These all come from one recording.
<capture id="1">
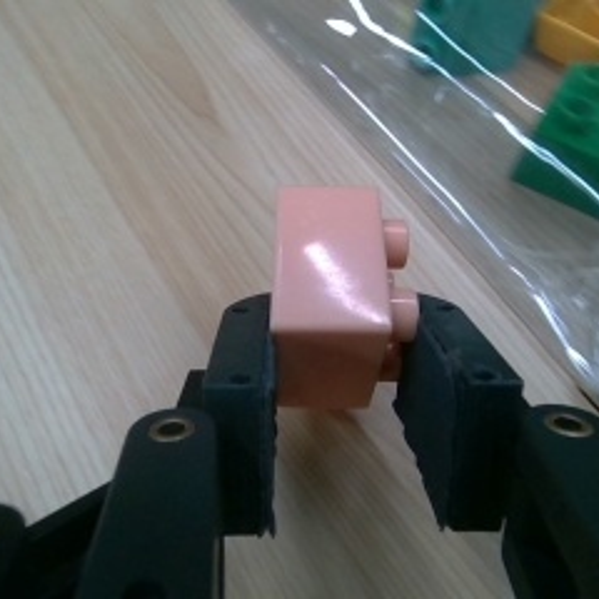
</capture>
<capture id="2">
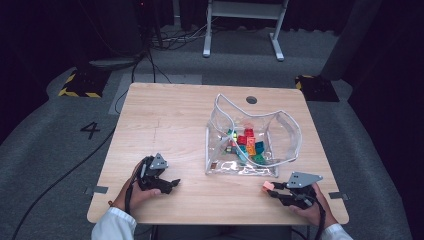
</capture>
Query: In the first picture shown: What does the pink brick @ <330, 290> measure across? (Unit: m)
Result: 0.024 m.
